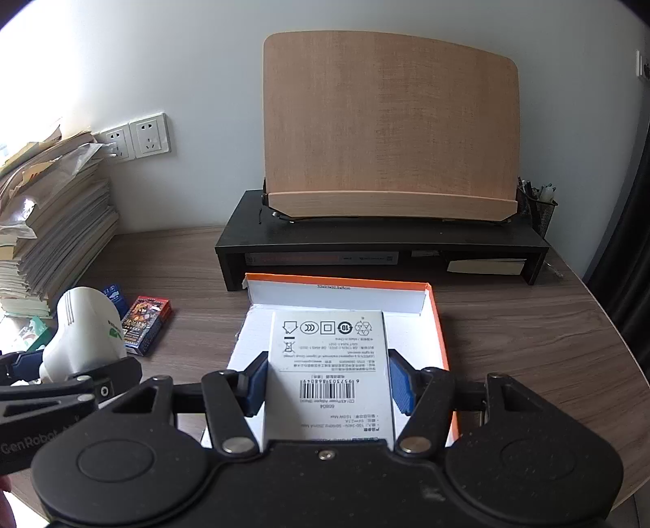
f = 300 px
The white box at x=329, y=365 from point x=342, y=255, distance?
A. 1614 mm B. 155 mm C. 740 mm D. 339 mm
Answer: D.
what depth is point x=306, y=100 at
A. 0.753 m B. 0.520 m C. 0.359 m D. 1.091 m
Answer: C.
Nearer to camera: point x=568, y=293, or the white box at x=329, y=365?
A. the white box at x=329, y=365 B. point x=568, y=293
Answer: A.
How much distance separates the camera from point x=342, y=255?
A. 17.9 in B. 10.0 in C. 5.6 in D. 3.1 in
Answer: A.
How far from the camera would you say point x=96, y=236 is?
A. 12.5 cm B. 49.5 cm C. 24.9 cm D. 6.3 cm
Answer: B.
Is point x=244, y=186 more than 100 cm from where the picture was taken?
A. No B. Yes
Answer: A.
